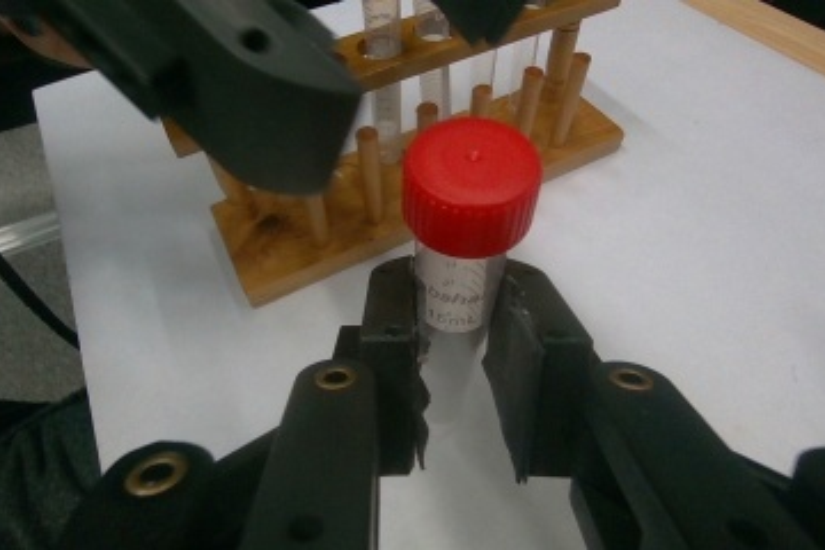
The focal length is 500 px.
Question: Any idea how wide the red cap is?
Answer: 1.7 cm

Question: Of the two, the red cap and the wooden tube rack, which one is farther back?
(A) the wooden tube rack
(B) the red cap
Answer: A

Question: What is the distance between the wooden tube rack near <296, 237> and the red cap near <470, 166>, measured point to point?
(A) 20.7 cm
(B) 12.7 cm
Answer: A

